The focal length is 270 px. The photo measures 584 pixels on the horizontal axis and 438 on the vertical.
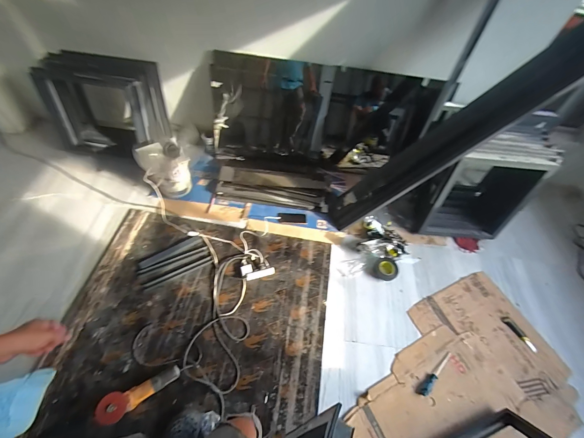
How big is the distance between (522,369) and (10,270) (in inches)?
104.52

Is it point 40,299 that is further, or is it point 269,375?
point 40,299

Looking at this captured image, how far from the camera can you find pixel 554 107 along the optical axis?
1440mm

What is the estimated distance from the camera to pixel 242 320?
1333 mm

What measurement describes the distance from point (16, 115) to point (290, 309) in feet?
7.412

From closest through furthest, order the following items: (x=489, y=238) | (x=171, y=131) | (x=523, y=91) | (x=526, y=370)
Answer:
(x=523, y=91) → (x=526, y=370) → (x=489, y=238) → (x=171, y=131)

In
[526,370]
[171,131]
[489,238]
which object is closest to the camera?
[526,370]

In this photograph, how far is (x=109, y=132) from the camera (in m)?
1.958

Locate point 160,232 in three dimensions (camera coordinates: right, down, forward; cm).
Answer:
(-76.4, 7.7, 157.2)

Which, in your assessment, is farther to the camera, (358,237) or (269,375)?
(358,237)

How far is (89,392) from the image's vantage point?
3.696 feet

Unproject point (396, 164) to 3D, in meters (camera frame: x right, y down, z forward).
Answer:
(0.559, -0.290, 1.454)

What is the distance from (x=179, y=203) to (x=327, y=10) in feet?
4.342

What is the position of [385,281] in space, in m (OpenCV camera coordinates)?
(0.519, 0.346, 1.500)

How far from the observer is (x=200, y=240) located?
5.085 feet

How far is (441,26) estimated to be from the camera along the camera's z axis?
1.413m

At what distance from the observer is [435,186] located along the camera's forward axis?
1474 mm

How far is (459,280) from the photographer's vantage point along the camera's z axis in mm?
1557

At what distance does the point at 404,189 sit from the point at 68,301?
1.767 metres

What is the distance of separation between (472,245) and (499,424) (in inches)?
35.53

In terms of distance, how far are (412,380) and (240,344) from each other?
0.811m

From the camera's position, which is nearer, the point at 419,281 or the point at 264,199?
the point at 419,281

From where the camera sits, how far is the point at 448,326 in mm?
1406
